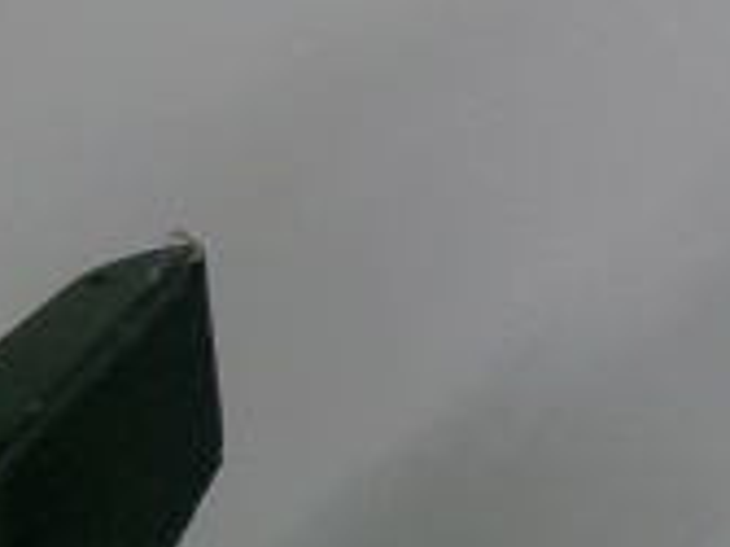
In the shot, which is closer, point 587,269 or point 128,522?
point 128,522

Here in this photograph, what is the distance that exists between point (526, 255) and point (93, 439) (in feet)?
0.294

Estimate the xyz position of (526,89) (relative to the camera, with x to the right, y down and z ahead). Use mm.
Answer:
(29, -33, 168)

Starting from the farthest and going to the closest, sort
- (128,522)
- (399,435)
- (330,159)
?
1. (330,159)
2. (399,435)
3. (128,522)

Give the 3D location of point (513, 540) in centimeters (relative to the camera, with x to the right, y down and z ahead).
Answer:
(2.1, 3.7, 13.3)

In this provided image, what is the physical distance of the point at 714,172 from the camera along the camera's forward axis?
15.2cm

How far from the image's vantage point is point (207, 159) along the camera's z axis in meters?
0.175

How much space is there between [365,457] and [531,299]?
0.115 feet

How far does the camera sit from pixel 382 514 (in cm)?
13.9

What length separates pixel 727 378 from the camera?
0.137 m

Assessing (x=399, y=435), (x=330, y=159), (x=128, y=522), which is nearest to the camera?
(x=128, y=522)

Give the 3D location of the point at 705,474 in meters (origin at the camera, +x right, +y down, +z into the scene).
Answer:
(0.049, 0.029, 0.131)

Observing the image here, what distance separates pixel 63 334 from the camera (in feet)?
0.271

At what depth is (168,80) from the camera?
18.5 cm

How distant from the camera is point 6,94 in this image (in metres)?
0.191

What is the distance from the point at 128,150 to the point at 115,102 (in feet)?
0.039

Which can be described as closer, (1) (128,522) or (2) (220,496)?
(1) (128,522)

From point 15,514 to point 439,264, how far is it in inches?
3.76

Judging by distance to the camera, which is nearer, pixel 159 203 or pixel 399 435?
pixel 399 435

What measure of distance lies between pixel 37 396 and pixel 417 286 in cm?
8.7

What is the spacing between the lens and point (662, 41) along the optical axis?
6.55 inches

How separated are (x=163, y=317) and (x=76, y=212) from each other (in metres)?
0.093

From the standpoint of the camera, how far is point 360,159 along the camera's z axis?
168mm
